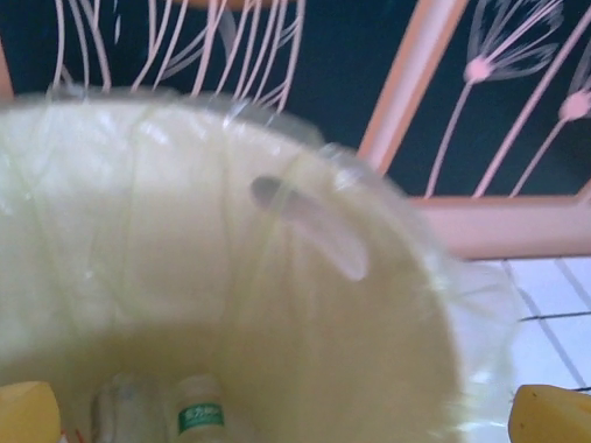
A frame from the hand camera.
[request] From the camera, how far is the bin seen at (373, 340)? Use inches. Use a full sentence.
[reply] The bin seen at (373, 340) has a depth from the camera of 9.5 inches.
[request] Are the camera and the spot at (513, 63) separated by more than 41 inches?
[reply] No.
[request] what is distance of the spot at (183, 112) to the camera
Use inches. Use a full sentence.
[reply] The distance between the lens and the spot at (183, 112) is 10.1 inches.
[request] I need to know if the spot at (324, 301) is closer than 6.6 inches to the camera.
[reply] No.
